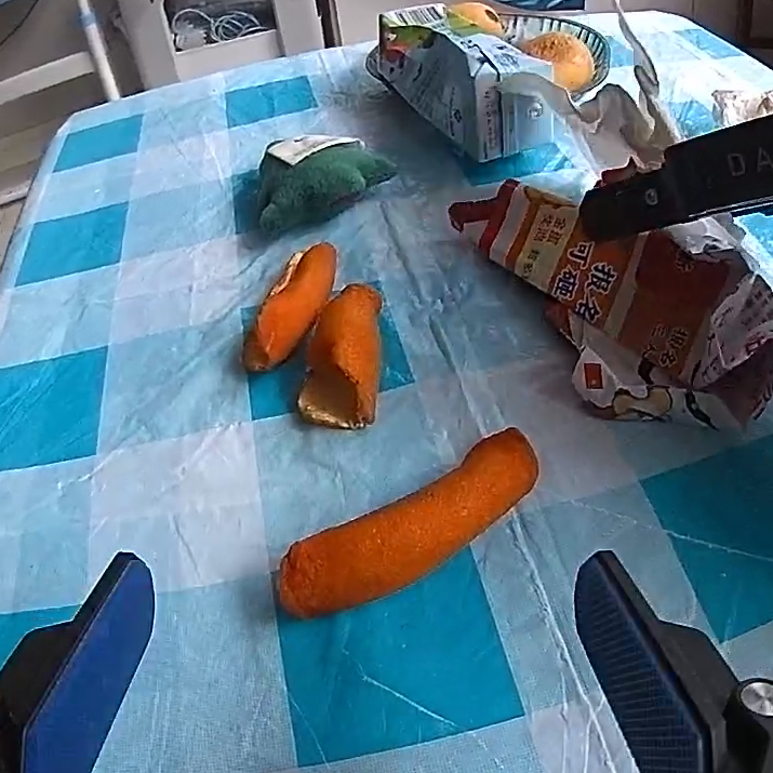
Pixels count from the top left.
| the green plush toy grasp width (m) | 0.056 |
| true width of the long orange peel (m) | 0.020 |
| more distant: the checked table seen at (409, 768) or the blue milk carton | blue milk carton |
